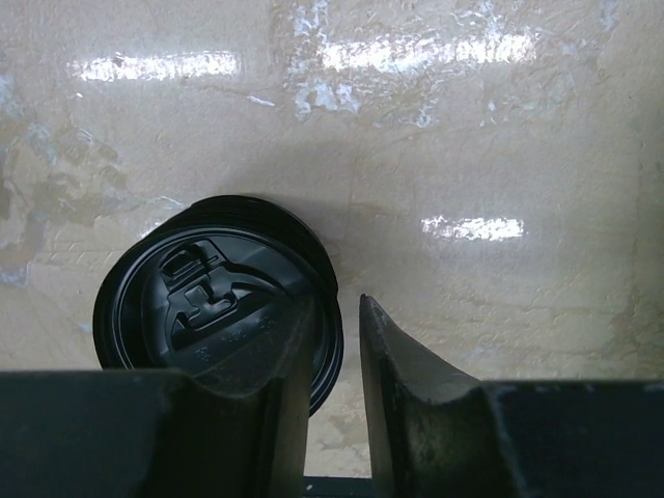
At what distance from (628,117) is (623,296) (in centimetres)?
8.6

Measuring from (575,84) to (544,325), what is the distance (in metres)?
0.116

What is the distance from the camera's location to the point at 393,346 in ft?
0.313

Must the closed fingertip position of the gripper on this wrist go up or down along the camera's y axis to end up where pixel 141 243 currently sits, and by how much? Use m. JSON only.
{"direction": "up", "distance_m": 0.022}

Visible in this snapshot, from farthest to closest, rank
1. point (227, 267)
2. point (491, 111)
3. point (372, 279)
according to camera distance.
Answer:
1. point (372, 279)
2. point (491, 111)
3. point (227, 267)

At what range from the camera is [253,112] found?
0.188 metres

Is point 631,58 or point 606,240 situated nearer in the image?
point 631,58

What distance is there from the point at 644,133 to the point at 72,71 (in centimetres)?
26.1

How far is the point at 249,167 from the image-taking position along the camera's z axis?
7.75 inches

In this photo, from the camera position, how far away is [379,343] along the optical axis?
0.320 feet

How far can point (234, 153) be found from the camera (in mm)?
195

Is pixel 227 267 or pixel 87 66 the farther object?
pixel 87 66

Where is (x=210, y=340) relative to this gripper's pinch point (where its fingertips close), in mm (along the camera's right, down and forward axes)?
(-52, 17, 17)

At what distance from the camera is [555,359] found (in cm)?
21.8

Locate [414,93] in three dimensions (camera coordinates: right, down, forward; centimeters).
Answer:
(3.3, -7.1, 18.0)

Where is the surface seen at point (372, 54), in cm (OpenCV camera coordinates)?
(1.4, -8.7, 17.6)

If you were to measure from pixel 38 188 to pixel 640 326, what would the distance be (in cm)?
31.9

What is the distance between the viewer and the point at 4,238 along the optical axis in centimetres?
22.2

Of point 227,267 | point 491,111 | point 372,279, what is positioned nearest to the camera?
point 227,267

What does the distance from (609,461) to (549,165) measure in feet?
0.595

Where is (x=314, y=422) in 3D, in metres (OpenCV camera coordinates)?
(-0.015, 0.101, 0.246)

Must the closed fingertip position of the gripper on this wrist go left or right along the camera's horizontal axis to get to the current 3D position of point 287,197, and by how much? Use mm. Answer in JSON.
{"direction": "left", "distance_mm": 24}

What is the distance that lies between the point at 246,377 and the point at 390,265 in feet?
0.458

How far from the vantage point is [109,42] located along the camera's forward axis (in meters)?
0.183

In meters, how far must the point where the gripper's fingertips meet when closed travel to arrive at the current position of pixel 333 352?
0.024

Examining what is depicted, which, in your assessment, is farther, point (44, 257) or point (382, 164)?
point (44, 257)

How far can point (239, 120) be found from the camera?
19.0 centimetres
